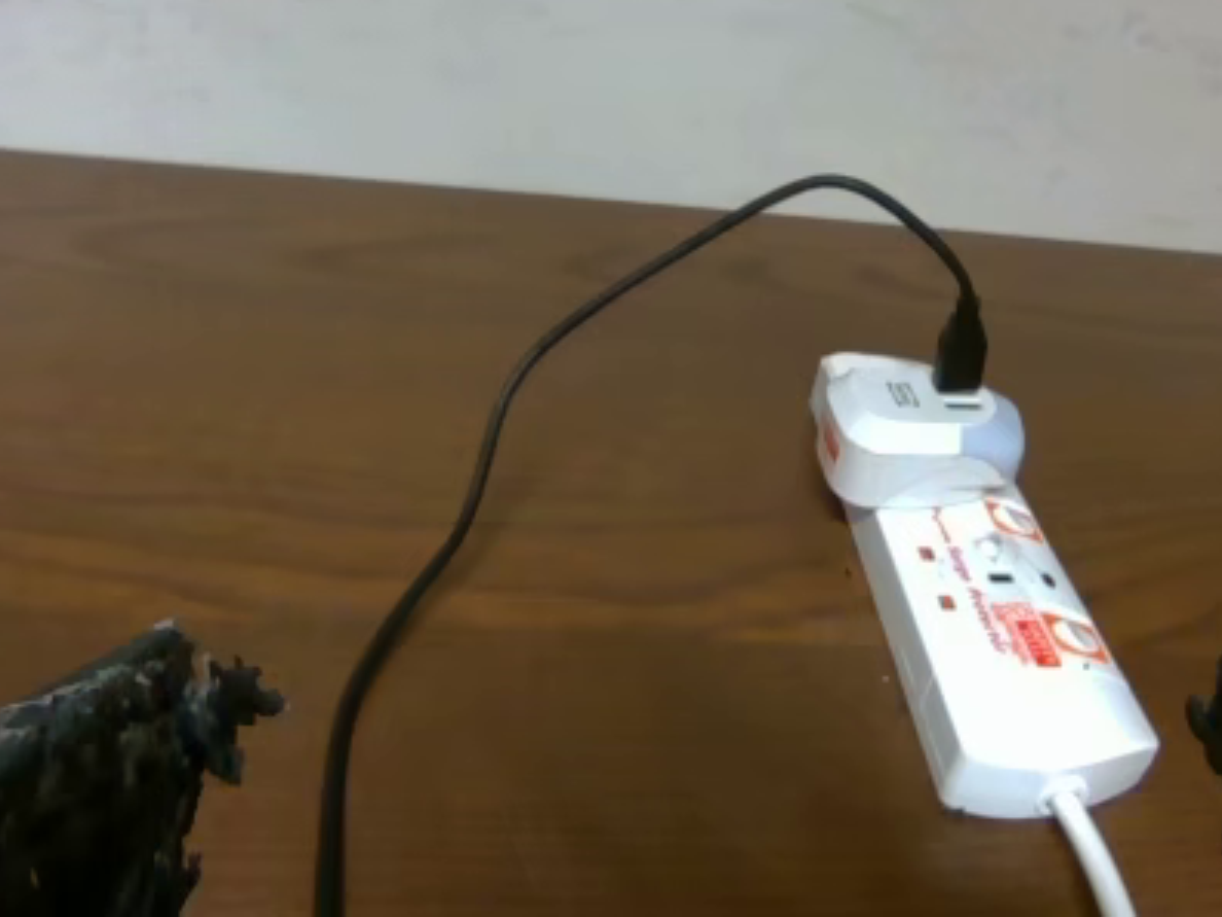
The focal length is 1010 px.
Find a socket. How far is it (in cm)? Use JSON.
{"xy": [1007, 637], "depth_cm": 30.4}
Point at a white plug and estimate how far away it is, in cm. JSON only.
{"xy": [899, 424], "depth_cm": 34.7}
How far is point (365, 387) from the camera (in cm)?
41.9
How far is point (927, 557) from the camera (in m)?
0.33
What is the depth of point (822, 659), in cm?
32.3
